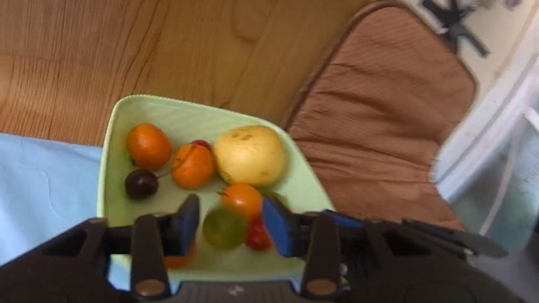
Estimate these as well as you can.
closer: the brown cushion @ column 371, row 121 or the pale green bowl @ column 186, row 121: pale green bowl
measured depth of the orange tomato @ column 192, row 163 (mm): 232
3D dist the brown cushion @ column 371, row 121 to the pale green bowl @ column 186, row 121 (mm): 235
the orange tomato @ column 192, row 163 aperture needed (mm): 34
